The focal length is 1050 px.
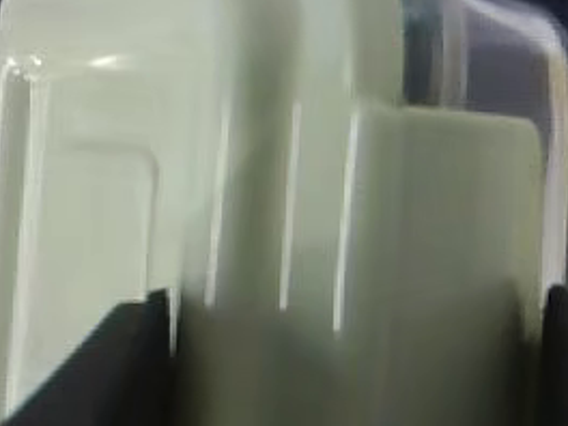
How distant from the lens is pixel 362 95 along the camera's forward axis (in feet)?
0.35

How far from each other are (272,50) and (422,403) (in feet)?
0.13

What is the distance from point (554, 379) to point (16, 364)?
0.09 meters

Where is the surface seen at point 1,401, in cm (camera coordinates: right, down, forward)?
(-4.2, 2.8, 16.4)

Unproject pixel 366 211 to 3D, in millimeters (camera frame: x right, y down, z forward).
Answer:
(8, 0, 106)

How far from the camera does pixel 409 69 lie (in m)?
0.11

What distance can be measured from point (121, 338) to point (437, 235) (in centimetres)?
3.3

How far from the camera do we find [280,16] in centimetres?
11.3

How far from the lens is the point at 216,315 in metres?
0.11

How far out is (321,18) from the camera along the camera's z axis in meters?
0.11

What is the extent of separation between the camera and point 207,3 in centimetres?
11.8

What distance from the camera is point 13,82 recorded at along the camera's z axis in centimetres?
15.8

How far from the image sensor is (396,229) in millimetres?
106

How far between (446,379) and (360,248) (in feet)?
0.06

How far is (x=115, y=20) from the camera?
13.6cm

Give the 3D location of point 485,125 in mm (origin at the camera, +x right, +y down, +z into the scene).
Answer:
(22, -9, 112)
